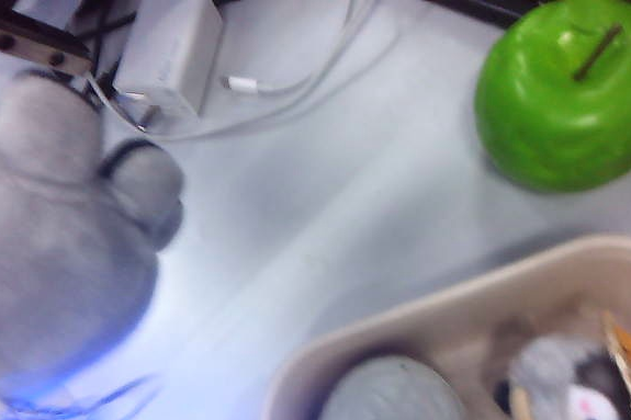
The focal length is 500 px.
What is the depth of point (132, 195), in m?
0.114
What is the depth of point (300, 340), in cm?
25.9
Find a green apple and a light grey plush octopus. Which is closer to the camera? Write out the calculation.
Green apple: pixel (567, 103), depth ≈ 19.0 cm
Light grey plush octopus: pixel (65, 229), depth ≈ 10.0 cm
Compare the depths: 10.0 < 19.0
Closer to the camera: light grey plush octopus
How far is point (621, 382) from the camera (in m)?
0.169
